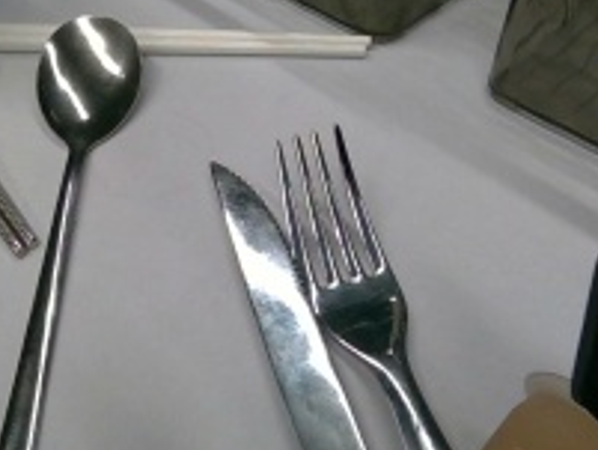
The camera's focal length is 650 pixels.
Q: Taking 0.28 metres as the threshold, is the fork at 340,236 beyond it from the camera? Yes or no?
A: no
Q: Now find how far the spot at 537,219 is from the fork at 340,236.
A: 0.054 metres
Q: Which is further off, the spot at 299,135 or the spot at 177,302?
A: the spot at 299,135
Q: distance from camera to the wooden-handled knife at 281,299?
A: 0.166 metres
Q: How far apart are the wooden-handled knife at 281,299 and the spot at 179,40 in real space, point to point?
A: 0.120 metres
